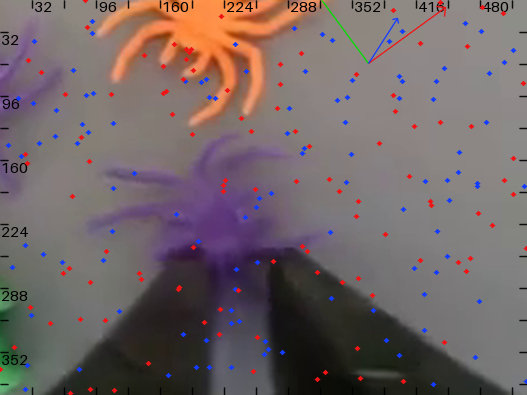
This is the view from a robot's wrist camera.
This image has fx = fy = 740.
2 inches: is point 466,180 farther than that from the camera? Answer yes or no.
yes
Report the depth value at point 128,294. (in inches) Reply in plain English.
Roughly 5 inches.
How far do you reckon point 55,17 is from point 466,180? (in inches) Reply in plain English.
About 3 inches, straight-line.
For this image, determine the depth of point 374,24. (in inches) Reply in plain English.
Roughly 5 inches.
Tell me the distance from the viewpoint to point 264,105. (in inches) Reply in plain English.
I'd say 5 inches.
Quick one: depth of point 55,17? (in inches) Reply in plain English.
Its depth is about 5 inches.
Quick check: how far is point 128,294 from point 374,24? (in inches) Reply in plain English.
I get 2 inches.
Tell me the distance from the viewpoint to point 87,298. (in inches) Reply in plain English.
It's 5 inches away.
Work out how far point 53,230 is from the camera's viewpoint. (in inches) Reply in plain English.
Estimated at 5 inches.
